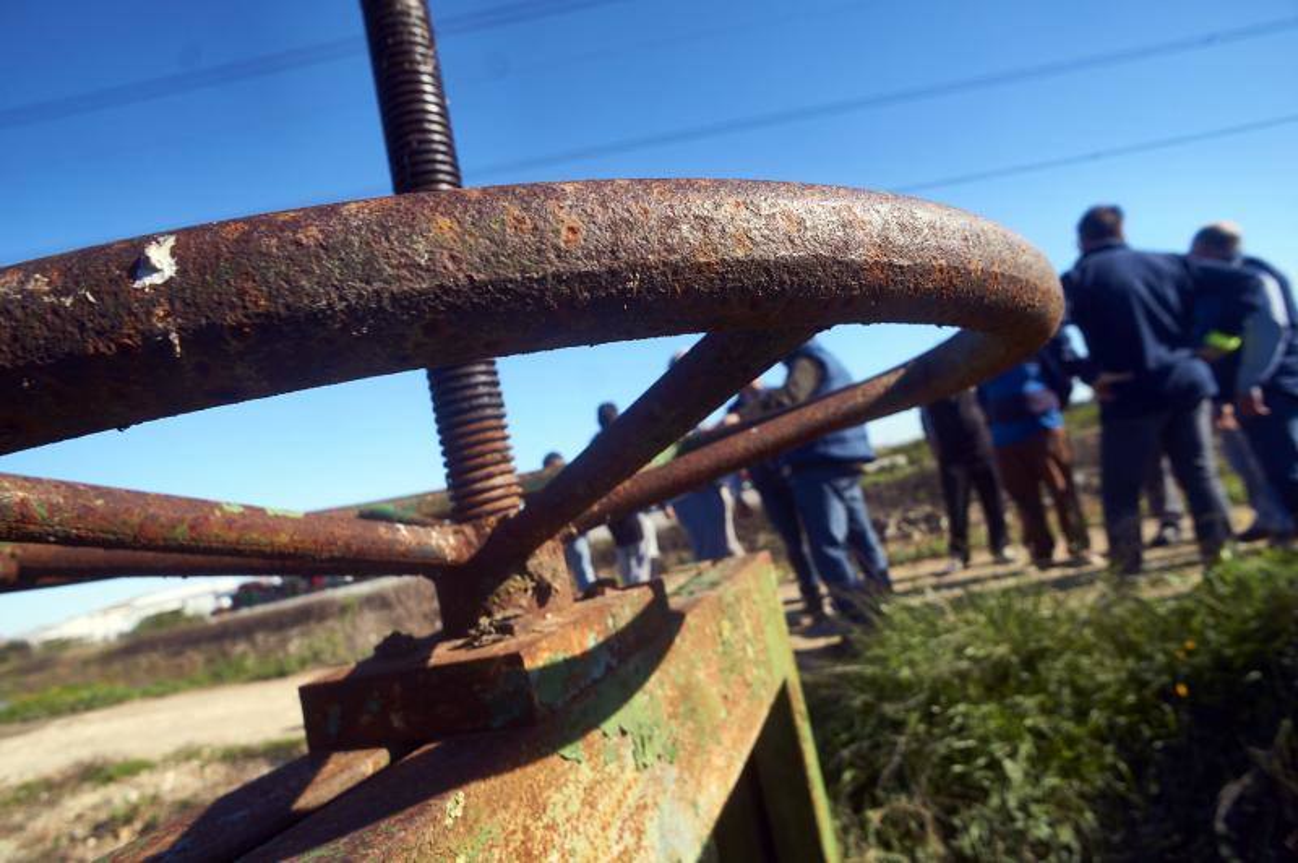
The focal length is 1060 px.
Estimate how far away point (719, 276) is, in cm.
165.3
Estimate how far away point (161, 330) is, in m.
1.543
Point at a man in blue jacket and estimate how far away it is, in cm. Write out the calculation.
Location: (1146, 378)
Endpoints: (1113, 206), (1207, 560)
Size in the image = √((1207 - 1113)² + (560 - 206)²) = 366 px
Real size ≈ 172.0 cm
Depth = focal length × real size / size in the image = 1060 × 172.0 / 366 = 498.1 cm
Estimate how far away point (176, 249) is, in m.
1.564
